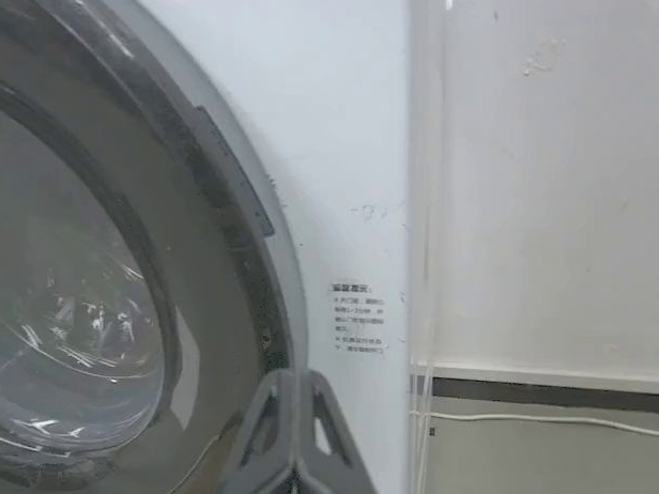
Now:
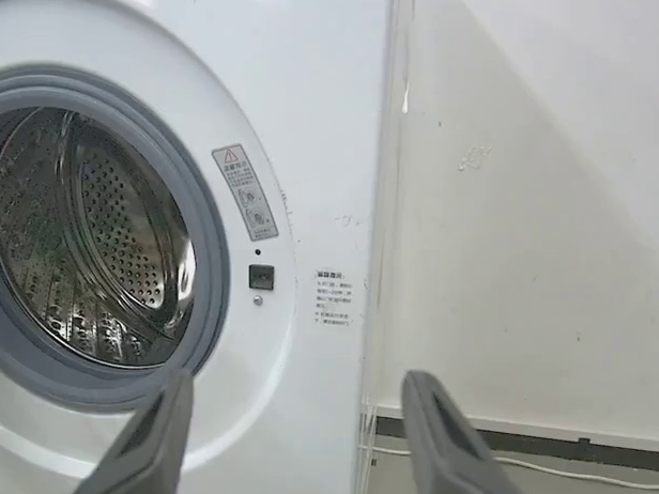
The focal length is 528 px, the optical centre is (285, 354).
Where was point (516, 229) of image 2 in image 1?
[600, 145]
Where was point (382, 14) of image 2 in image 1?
out of view
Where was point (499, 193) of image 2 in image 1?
[577, 99]
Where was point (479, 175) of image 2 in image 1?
[550, 79]
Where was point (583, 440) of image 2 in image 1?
out of view
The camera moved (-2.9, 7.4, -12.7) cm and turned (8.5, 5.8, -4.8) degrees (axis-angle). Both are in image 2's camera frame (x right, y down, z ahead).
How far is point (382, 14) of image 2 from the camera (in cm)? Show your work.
In image 1: out of view, so can't triangulate
Depth by eye ~ 34.8 cm
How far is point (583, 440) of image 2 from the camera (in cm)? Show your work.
In image 1: out of view, so can't triangulate
Depth by eye ~ 99.6 cm
